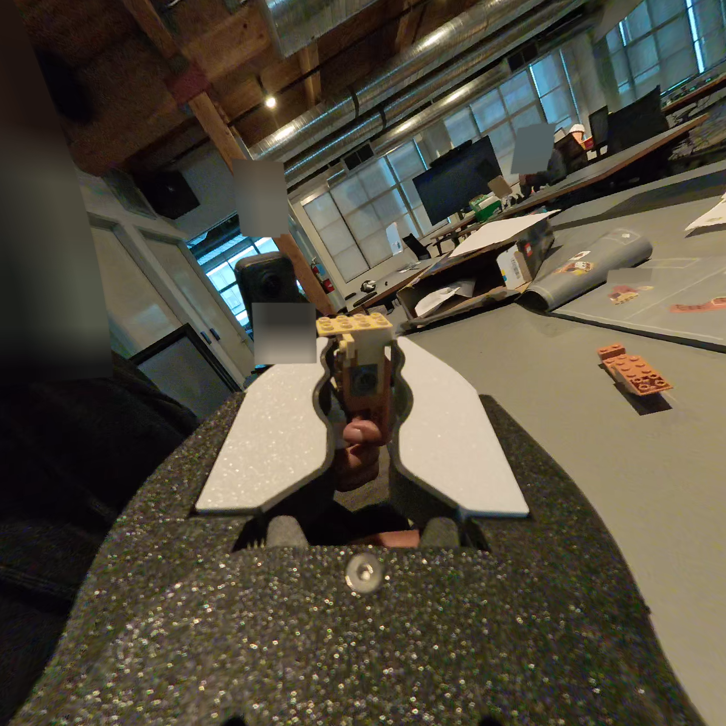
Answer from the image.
Next: the point at column 619, row 461 or the point at column 149, row 86, which is closer to the camera? the point at column 619, row 461
Distance between the point at column 326, row 93 and the point at column 619, row 461 please 6.02 m
How far from the camera would you say the point at column 592, row 155 is? 4.47 m
The point at column 163, row 419 or the point at column 200, row 238, which one's closer? the point at column 163, row 419
